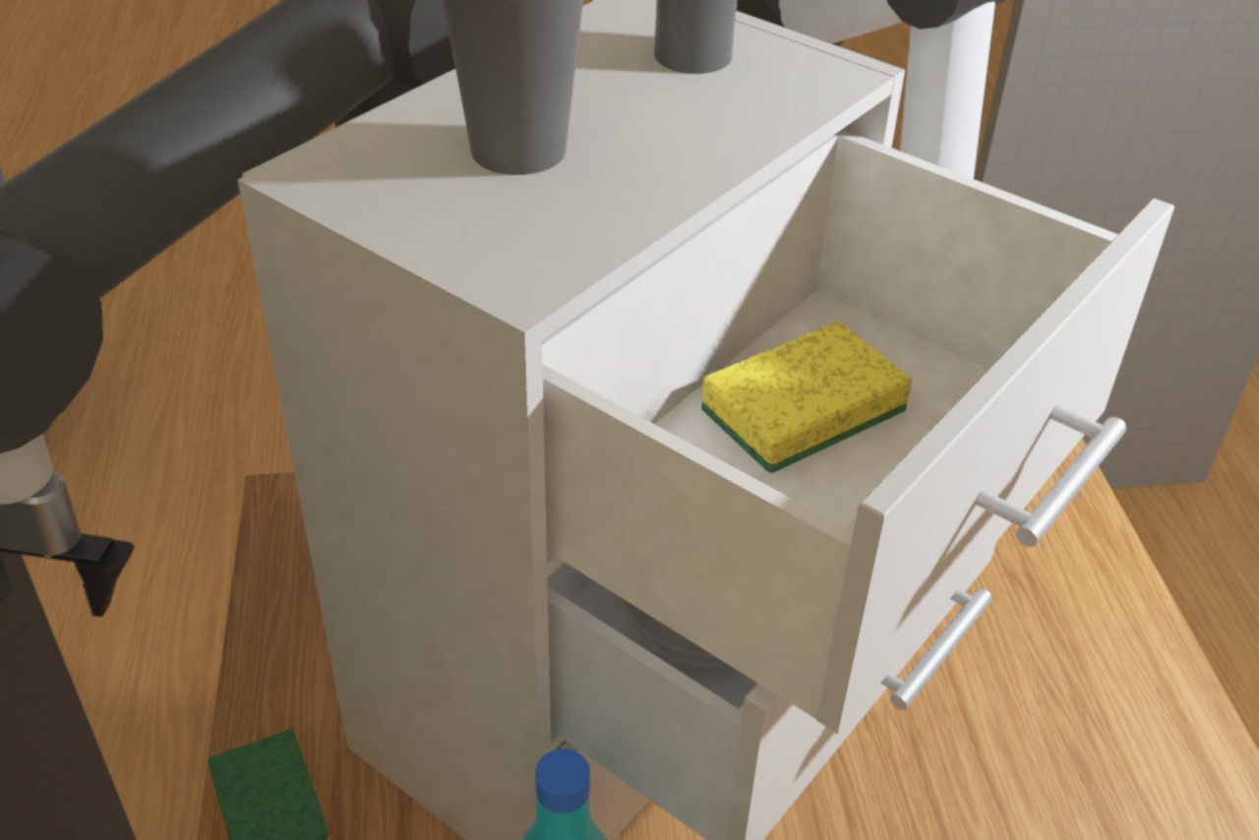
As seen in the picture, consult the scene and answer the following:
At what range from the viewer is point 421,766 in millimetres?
929

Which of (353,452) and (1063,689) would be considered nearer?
(353,452)

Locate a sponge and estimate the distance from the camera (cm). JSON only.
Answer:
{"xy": [805, 395], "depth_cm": 76.7}

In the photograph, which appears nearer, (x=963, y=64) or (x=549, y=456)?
(x=549, y=456)

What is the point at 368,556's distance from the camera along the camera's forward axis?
80.9 cm

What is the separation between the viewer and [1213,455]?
2499 millimetres

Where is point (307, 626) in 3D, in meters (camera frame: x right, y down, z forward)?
(-0.264, 0.169, 1.090)

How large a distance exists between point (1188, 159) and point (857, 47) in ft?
6.579

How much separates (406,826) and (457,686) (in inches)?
7.47

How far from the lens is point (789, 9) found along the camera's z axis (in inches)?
42.70

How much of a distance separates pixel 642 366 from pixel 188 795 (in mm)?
1523

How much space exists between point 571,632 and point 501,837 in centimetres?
24.1

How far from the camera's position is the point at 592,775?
85.2cm

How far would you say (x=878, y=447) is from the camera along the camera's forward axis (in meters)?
0.774

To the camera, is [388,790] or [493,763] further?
[388,790]

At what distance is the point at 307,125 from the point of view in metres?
0.822

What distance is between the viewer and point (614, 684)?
0.736 meters

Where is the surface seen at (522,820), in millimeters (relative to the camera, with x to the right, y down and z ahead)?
(-69, 261, 866)
